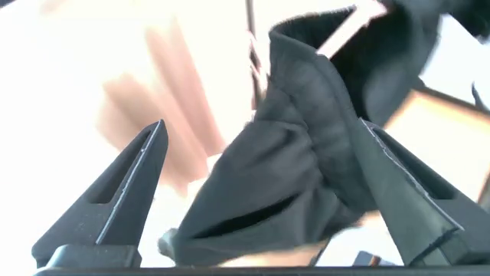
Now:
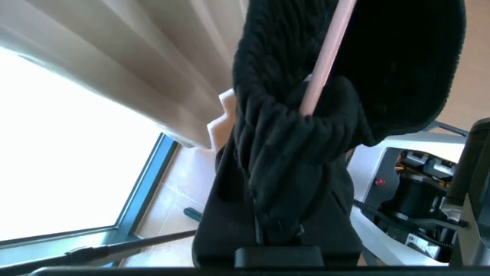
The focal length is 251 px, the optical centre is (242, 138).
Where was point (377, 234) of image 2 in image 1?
out of view
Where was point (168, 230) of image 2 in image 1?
out of view
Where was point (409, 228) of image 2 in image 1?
out of view
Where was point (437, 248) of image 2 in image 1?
out of view
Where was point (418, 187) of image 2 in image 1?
out of view
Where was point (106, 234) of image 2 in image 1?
out of view
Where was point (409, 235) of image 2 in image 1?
out of view
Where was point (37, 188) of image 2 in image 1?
out of view
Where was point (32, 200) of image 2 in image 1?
out of view
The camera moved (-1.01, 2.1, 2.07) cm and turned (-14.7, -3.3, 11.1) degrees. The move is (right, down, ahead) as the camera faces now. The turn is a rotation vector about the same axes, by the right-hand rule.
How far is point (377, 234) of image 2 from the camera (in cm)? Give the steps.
Match in image 1: out of view, so can't triangulate
Estimated depth ~ 84.6 cm
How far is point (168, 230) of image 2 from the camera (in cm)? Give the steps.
Match in image 1: out of view, so can't triangulate
Estimated depth ~ 127.7 cm
